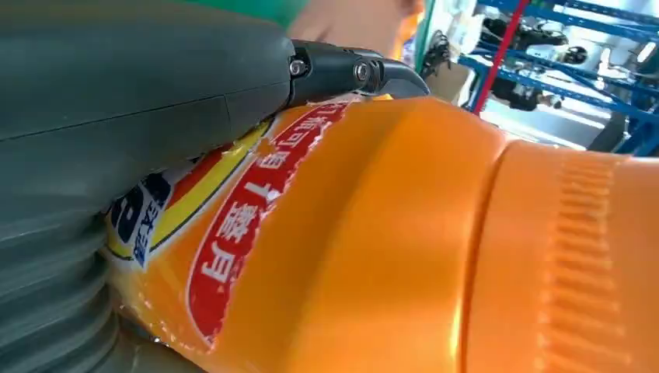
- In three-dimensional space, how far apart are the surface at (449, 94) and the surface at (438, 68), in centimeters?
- Approximately 8.3 centimeters.
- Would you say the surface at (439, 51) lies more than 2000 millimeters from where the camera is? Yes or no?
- no
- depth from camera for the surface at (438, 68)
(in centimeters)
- 95.6 centimeters.
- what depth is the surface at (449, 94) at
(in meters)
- I'd estimate 0.944 meters.
